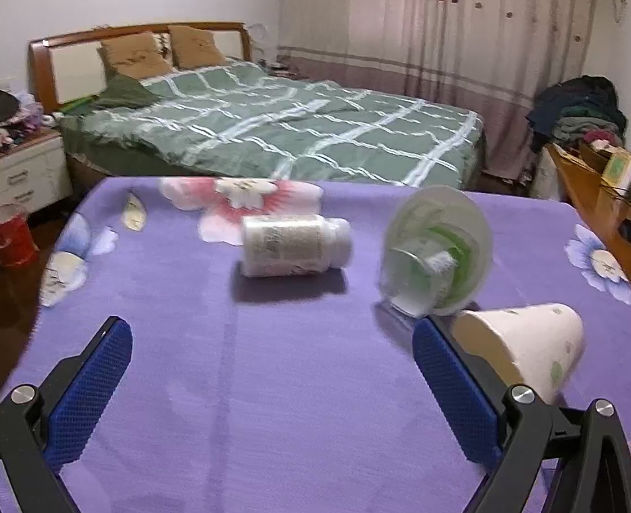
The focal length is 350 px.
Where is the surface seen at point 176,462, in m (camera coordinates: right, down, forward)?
(-0.066, 0.107, 0.143)

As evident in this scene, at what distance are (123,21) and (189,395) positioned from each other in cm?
248.1

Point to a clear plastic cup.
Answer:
(438,258)

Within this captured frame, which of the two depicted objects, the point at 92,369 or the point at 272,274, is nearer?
the point at 92,369

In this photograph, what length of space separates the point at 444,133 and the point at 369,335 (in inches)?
55.15

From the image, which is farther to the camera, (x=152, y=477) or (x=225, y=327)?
(x=225, y=327)

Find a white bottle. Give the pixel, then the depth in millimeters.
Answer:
(297, 245), 252 millimeters

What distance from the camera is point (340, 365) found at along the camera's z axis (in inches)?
8.35

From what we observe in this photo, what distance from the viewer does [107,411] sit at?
0.156 metres

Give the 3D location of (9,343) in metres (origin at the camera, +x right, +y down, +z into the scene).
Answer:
(-1.119, 0.367, 0.890)

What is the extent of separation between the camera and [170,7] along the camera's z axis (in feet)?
6.199

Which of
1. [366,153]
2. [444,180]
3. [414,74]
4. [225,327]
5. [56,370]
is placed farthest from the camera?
[414,74]

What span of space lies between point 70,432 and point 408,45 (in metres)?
3.259

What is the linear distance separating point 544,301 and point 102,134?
1.544 metres

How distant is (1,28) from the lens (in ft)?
3.187

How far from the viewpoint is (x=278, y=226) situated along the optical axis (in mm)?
251

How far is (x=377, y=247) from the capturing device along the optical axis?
319 millimetres

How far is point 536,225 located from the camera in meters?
0.372

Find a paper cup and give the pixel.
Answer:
(525, 348)

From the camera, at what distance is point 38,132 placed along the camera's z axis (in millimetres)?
1305

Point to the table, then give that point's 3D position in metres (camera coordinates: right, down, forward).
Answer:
(170, 419), at (-0.076, 0.091, 0.163)
